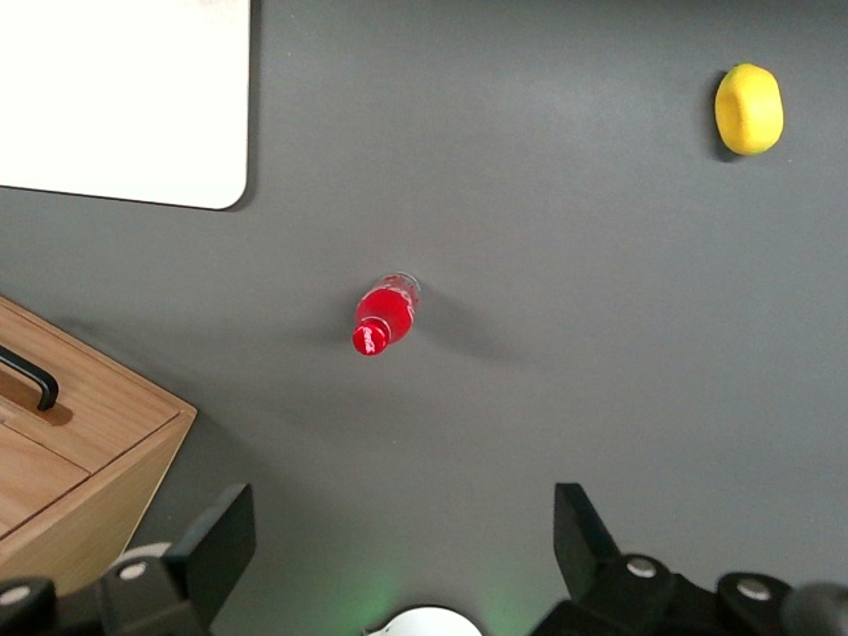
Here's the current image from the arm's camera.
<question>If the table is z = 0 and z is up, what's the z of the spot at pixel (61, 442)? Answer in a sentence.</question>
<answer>Measured up from the table, the spot at pixel (61, 442) is at 15.7cm.</answer>
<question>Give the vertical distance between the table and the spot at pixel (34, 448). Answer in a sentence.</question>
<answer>Measured up from the table, the spot at pixel (34, 448) is at 18.0cm.</answer>
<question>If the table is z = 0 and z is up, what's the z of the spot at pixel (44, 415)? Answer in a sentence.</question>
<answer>Relative to the table, the height of the spot at pixel (44, 415) is 13.9cm.</answer>
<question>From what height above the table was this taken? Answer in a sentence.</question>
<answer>The camera is 57.7cm above the table.</answer>
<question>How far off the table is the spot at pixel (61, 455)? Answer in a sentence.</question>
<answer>Measured up from the table, the spot at pixel (61, 455) is at 17.2cm.</answer>
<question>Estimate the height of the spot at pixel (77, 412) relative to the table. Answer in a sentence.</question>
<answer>The spot at pixel (77, 412) is 11.2cm above the table.</answer>
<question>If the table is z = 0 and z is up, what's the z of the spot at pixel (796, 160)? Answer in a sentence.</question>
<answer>The spot at pixel (796, 160) is 0.0cm above the table.</answer>
